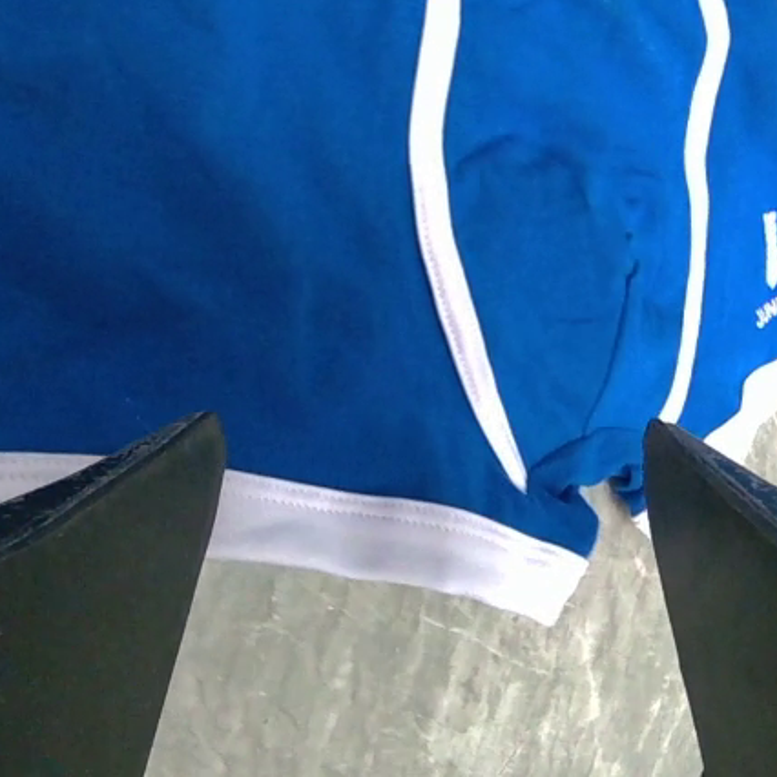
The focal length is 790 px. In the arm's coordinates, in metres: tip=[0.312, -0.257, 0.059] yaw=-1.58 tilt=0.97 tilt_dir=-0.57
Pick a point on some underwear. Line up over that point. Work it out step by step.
Underwear: pixel (382, 176)
Spot straight below the gripper: (336, 405)
Gap right in the image ~ 0.015 m
Gap up in the image ~ 0.052 m
Image right, in the arm's axes = (cos(yaw), sin(yaw)) = (cos(-1.58), sin(-1.58)) = (-0.009, -1.000)
Image up, in the arm's axes = (-sin(yaw), cos(yaw)) = (1.000, -0.009)
Move = gap right * image right + gap up * image up = 0.015 * (-0.009, -1.000) + 0.052 * (1.000, -0.009) = (0.052, -0.015) m
Target = tip + move = (0.312, -0.257) + (0.052, -0.015) = (0.364, -0.272) m
Distance to move = sqrt(0.052**2 + (-0.015)**2) = 0.054 m
Lined up to begin with (within 0.02 m)? 0.054 >= 0.02, so no
